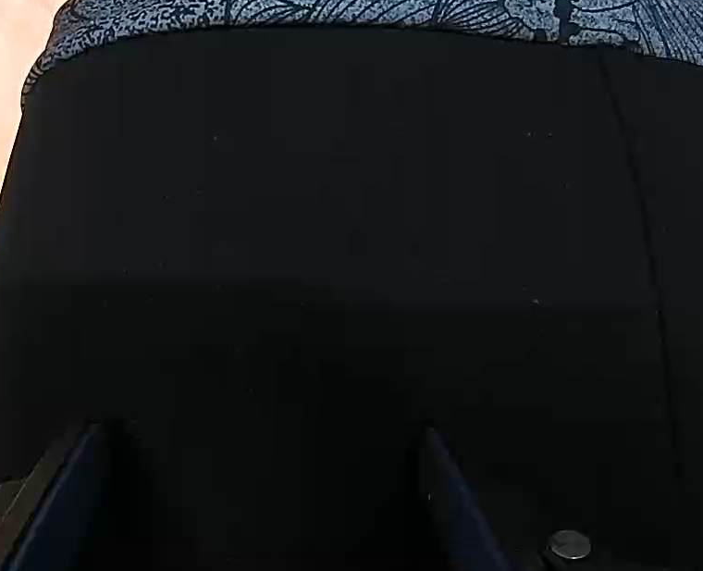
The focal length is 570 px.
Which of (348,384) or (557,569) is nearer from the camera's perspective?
(557,569)

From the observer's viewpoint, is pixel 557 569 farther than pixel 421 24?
No

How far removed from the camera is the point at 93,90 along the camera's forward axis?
0.112 m

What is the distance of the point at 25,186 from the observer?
0.106 m

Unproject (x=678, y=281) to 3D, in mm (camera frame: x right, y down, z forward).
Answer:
(74, -1, 114)

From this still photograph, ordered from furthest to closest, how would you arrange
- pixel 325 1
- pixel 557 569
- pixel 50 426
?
pixel 325 1 > pixel 50 426 > pixel 557 569

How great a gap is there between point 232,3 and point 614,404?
12.2cm

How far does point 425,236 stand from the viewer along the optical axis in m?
0.110

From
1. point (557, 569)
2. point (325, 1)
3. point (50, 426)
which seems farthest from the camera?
point (325, 1)

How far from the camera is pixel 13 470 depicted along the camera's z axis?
89mm

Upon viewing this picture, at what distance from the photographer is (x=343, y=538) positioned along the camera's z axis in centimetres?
9.5

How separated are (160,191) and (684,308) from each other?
0.115m

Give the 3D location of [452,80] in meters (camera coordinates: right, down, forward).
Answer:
(0.024, -0.045, 0.121)

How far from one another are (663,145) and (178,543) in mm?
137

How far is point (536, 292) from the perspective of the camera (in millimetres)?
110

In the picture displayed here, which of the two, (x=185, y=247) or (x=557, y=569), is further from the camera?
(x=185, y=247)

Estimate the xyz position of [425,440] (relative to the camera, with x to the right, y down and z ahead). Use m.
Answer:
(0.014, 0.027, 0.098)

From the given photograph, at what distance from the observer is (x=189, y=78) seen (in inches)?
4.48

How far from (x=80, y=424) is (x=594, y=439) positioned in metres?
0.097

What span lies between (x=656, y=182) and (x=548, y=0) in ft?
0.170

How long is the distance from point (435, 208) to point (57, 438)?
0.084m

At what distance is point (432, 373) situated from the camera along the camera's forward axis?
0.341 ft

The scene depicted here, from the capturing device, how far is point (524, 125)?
12.0 cm
